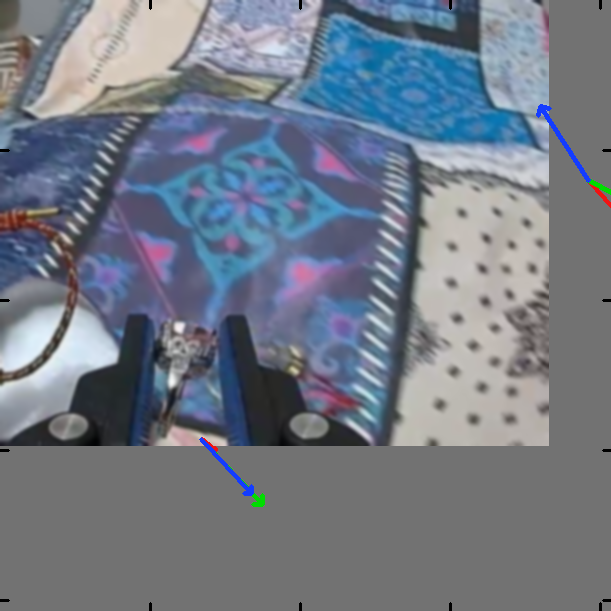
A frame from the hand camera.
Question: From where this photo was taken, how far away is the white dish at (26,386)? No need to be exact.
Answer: ~202 mm

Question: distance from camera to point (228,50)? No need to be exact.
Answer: ~602 mm

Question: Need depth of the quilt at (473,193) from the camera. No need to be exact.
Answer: ~295 mm

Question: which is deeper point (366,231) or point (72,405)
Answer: Point (366,231)

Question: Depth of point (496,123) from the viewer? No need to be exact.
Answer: ~489 mm

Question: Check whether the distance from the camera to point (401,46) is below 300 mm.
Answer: Nope

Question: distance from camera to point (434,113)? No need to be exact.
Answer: ~510 mm

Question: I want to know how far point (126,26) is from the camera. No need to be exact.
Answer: ~634 mm

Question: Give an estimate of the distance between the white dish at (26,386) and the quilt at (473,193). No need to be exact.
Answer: ~275 mm

